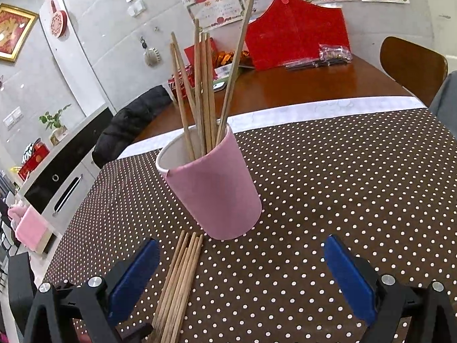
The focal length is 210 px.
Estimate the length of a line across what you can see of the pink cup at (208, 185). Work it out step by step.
True size ≈ 7.5 cm
Endpoints: (179, 198), (247, 169)
Apparent size = √((247 - 179)² + (198 - 169)²) = 74 px
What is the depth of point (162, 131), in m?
0.584
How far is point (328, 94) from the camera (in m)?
0.411
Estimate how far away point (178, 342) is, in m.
0.154
